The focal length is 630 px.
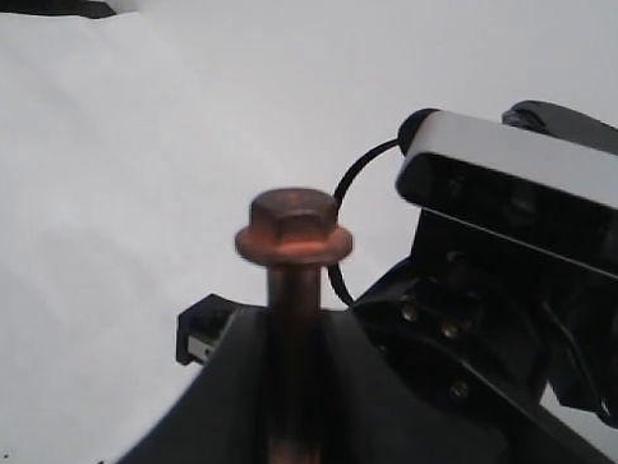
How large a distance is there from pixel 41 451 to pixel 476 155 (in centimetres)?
27.0

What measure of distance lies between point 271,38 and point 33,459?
1.757 ft

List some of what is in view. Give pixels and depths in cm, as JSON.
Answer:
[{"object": "copper bolt", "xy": [294, 240], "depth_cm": 10.7}]

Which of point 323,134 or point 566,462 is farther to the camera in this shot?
point 323,134

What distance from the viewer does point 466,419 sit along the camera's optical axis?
190mm

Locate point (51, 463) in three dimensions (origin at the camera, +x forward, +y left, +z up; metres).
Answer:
(0.327, 0.131, -0.117)

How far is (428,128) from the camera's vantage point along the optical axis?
190mm

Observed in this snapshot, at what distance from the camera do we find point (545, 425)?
0.179 meters

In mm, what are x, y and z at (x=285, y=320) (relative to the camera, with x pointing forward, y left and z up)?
(108, 4, -15)

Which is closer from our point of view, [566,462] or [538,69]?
[566,462]

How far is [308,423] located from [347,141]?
0.632 m

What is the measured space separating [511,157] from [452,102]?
0.522 meters

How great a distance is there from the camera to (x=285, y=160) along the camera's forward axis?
2.499ft

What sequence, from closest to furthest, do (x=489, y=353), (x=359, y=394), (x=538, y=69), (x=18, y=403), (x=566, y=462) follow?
1. (x=359, y=394)
2. (x=566, y=462)
3. (x=489, y=353)
4. (x=18, y=403)
5. (x=538, y=69)

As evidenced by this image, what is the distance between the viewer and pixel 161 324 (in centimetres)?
45.0

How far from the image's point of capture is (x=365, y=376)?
91mm

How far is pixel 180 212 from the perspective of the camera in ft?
1.837

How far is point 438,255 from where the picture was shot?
8.82 inches
